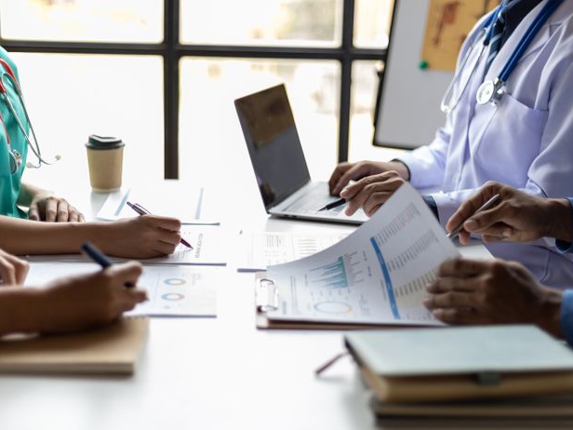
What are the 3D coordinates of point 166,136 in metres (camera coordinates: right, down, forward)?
(-0.45, -0.30, 3.03)

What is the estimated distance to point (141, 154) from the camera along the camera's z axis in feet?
10.3

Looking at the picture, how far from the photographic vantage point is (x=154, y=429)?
0.88 metres

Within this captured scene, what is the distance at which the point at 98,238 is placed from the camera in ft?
4.73

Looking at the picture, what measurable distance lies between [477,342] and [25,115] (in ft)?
4.22

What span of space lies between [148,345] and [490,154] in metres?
1.03

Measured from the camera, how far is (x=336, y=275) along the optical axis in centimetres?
132

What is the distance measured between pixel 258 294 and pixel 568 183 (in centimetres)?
74

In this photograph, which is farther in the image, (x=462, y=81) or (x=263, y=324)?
(x=462, y=81)

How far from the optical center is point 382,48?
297cm

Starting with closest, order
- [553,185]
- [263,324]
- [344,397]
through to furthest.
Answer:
1. [344,397]
2. [263,324]
3. [553,185]

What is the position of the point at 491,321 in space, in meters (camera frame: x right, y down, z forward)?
(0.28, 0.15, 1.11)

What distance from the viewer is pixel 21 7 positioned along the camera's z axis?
2937mm

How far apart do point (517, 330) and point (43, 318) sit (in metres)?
0.60

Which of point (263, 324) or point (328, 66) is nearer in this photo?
point (263, 324)

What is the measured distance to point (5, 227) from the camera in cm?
145

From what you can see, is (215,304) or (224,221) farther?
(224,221)

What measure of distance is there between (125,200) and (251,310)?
779mm

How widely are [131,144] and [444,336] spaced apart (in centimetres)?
236

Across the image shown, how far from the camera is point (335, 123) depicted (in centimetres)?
311

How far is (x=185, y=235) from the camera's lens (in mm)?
1637

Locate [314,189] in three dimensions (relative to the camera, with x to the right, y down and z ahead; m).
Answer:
(0.07, -0.07, 2.06)

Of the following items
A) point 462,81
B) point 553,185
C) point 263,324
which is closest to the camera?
point 263,324
